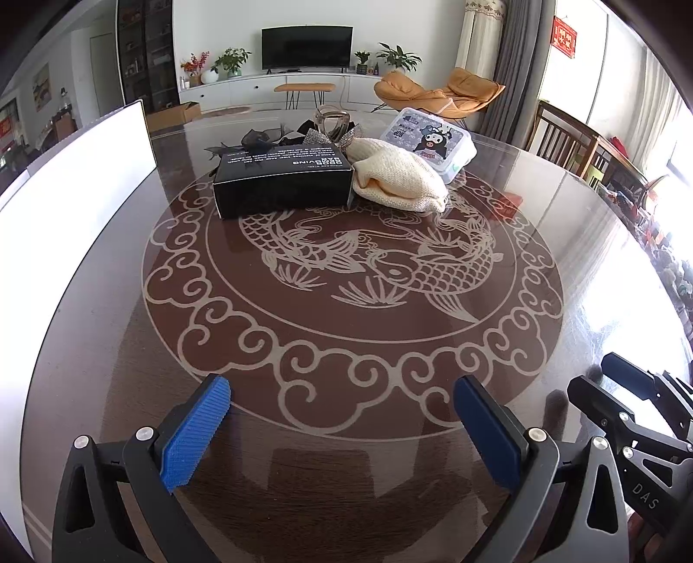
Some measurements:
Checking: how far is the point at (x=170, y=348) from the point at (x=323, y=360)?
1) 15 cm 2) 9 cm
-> 2)
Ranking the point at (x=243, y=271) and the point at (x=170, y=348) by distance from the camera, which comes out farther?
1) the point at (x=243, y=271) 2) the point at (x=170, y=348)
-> 1)
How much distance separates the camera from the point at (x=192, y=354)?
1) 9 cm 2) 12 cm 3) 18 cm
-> 2)
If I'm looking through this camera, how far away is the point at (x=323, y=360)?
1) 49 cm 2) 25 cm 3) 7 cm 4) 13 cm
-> 4)
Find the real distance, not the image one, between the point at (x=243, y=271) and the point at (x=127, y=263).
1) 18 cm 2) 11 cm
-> 2)
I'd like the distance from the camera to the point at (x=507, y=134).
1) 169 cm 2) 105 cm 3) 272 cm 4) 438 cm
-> 1)
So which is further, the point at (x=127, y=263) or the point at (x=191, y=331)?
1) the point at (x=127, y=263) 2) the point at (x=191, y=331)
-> 1)
